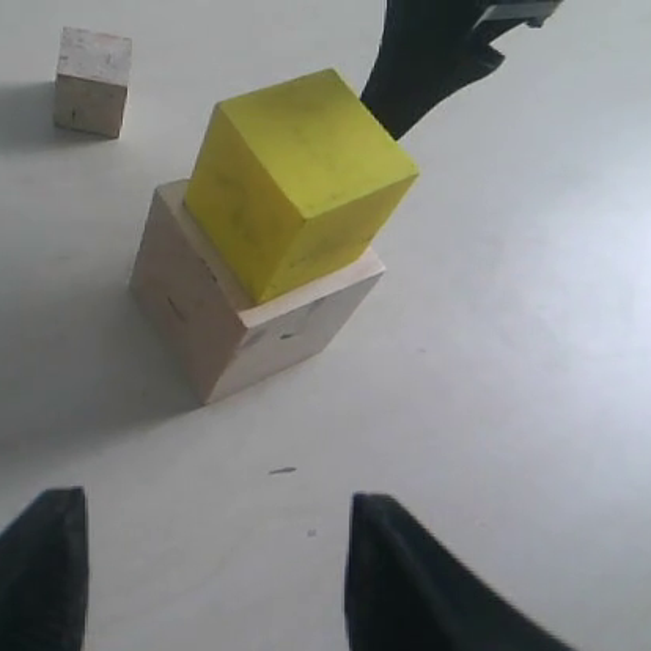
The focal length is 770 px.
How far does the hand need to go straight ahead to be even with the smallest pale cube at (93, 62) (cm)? 35
